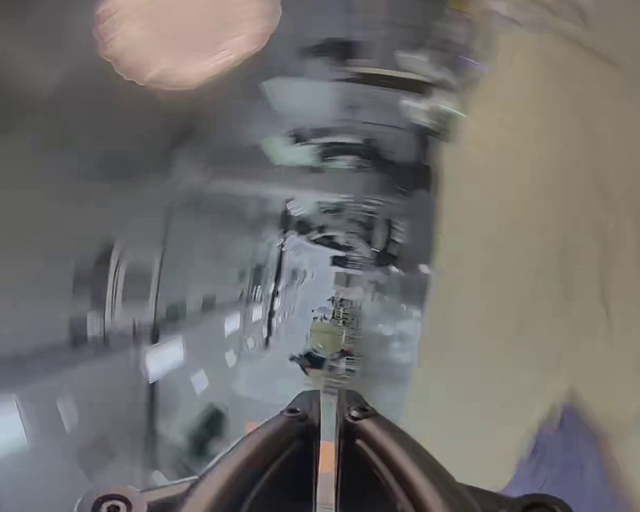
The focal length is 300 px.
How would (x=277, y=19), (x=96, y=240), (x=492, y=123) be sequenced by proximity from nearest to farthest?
(x=492, y=123) → (x=277, y=19) → (x=96, y=240)

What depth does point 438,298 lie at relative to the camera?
3.579 ft

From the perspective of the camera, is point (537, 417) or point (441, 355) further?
point (441, 355)

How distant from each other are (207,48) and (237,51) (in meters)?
0.171

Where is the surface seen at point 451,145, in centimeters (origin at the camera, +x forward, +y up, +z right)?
(119.1, 50.2, 58.4)

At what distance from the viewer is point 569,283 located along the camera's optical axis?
38.6cm

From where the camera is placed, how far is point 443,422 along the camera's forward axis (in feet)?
2.379

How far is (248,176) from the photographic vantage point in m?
6.406

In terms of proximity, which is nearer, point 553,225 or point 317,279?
point 553,225

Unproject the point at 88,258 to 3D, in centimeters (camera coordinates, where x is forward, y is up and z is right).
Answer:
(422.0, 0.0, -408.4)

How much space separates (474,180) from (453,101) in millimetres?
343

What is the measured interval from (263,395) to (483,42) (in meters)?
7.770

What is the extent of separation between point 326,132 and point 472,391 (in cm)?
273.9

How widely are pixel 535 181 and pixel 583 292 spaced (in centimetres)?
29.1

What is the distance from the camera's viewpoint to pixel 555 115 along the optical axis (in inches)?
17.30

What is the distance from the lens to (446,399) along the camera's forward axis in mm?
769

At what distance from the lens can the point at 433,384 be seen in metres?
0.901

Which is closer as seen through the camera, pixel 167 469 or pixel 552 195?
pixel 552 195

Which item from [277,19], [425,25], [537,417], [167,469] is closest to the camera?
[537,417]

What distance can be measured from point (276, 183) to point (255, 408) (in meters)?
5.545

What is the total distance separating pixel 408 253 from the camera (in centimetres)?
394.4

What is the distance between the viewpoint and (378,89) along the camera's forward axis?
2.736m

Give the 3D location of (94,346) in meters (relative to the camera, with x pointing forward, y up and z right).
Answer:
(4.432, -1.667, -4.310)
